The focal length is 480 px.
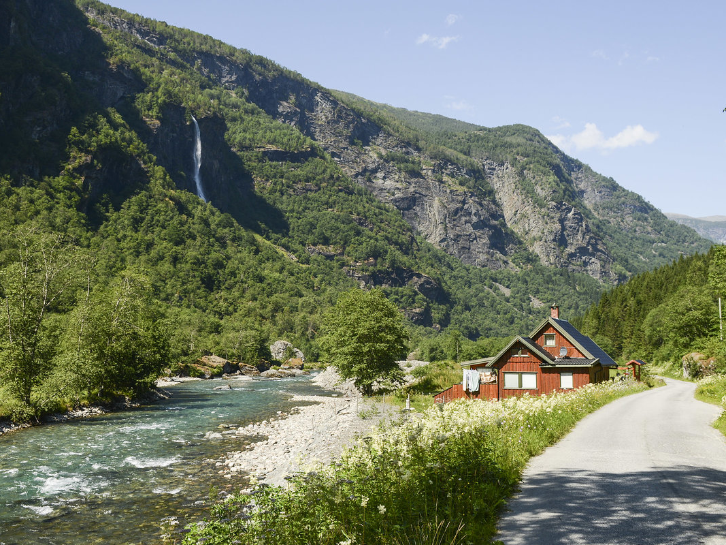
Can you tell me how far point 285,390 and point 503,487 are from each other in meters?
56.1

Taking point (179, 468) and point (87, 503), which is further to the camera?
point (179, 468)

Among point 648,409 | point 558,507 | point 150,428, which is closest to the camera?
point 558,507

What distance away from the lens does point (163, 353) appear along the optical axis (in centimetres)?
4974

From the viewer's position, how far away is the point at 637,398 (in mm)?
34080

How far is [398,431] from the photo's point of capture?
37.0 ft

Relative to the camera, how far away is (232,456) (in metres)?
24.6

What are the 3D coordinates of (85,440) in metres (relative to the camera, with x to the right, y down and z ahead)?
(-15.55, 9.42, 27.81)

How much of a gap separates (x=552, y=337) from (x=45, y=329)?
132 ft

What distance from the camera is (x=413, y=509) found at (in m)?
8.07

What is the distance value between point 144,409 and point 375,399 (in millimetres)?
19975

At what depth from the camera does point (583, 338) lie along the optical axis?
44.3 meters

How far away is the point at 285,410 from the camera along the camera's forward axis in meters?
43.4

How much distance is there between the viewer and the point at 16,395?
31321 mm

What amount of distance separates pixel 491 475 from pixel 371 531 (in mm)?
4194

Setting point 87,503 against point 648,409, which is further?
point 648,409

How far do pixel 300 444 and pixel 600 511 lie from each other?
814 inches

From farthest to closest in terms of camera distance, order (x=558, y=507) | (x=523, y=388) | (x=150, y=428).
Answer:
(x=523, y=388), (x=150, y=428), (x=558, y=507)

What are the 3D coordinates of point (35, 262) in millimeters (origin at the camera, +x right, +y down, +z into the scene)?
(-24791, -751, 37655)

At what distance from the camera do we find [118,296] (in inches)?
1779

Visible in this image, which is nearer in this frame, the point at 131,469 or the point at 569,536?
the point at 569,536

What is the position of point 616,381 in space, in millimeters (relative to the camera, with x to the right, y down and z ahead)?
(23671, 10106, 44317)

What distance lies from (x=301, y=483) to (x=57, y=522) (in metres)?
12.1
